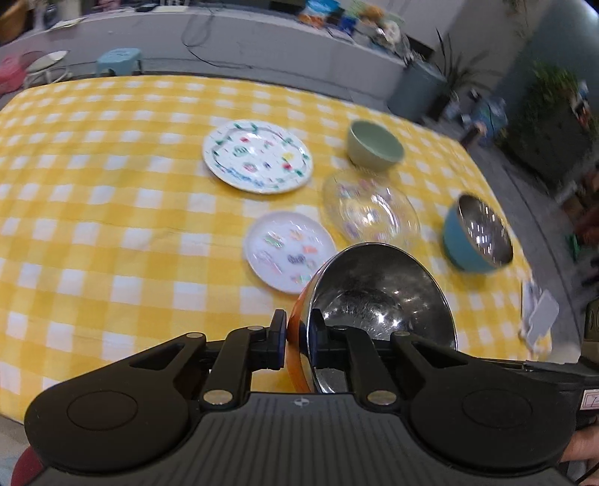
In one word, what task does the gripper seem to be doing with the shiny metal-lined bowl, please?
Grasping

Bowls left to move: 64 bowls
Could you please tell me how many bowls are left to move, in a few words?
64 bowls

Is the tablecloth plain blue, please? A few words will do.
No, it isn't.

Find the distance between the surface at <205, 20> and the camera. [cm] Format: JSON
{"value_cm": 105.7}

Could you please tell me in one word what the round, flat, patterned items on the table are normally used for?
Serving

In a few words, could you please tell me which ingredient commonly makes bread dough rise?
Yeast

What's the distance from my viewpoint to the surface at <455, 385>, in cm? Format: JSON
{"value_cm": 5.6}

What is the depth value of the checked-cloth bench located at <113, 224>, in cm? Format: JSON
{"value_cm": 24.7}

